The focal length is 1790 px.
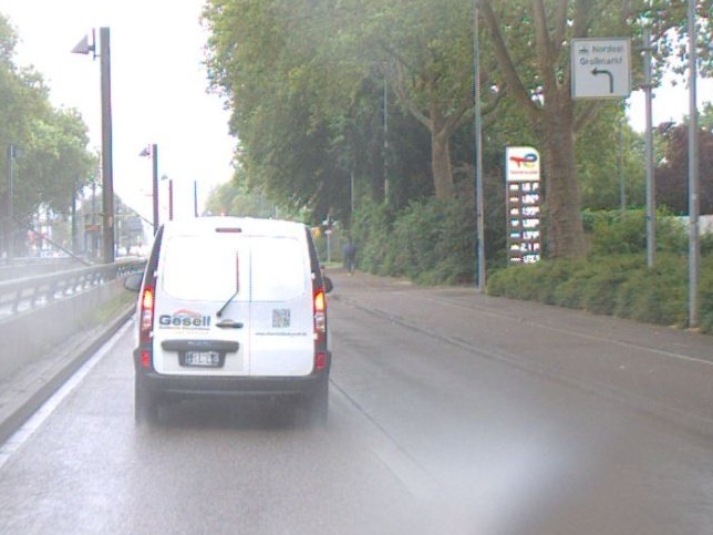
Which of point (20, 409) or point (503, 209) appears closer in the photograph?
point (20, 409)

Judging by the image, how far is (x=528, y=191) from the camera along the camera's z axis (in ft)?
181

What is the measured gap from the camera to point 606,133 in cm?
7383

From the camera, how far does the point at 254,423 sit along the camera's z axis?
15.3 m

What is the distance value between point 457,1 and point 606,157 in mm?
21046

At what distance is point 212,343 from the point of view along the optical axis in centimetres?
1494

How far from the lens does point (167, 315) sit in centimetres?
1496

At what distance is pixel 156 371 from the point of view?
49.0 ft

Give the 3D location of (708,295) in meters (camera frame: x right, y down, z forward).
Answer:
(5.79, 0.43, 29.98)

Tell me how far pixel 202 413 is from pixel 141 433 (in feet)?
1.79

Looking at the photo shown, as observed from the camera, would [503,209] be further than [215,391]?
Yes

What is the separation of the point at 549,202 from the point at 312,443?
117 ft

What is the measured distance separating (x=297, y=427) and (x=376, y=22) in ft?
168

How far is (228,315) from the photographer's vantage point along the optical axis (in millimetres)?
14969

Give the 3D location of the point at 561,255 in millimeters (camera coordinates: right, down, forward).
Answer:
(5624, -311, 49753)

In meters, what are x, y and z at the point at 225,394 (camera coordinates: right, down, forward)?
(-1.10, 1.02, 14.92)

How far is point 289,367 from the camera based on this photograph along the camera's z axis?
15034 mm

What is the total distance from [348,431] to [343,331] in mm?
908

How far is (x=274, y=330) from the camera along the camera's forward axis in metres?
15.0

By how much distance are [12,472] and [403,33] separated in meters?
56.1
